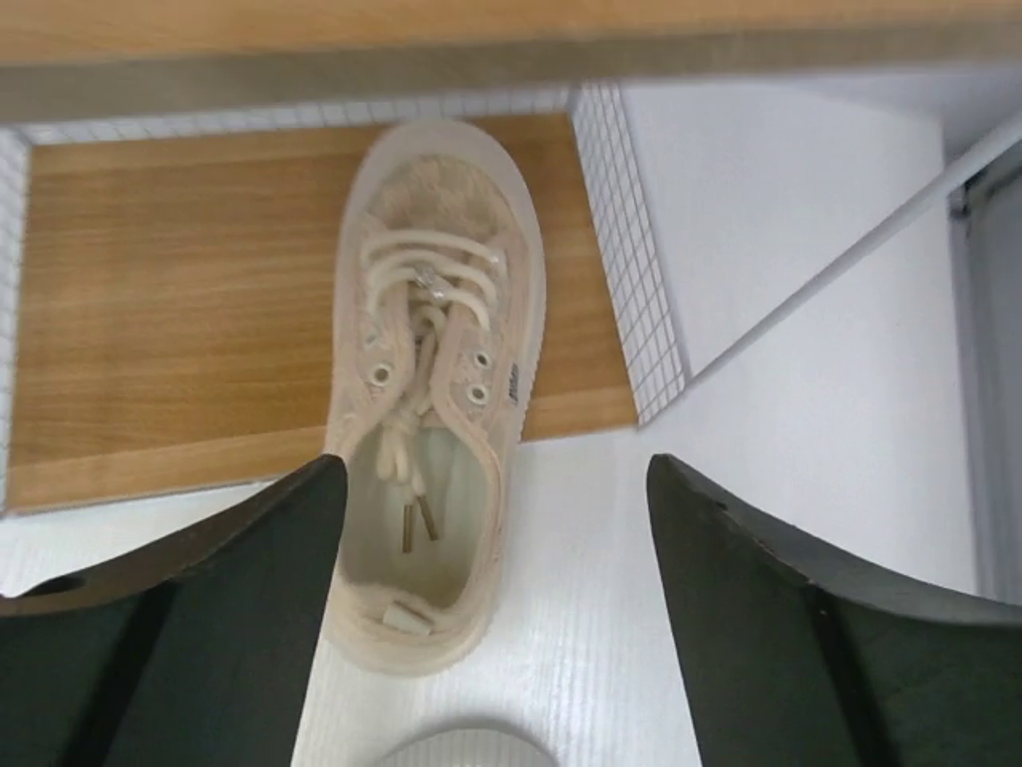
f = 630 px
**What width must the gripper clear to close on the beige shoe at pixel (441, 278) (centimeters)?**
About 7.3 cm across.

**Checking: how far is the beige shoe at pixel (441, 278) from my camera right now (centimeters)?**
It's 24.1 cm away.

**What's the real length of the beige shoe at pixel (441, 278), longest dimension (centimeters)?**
Maybe 23.1 cm.

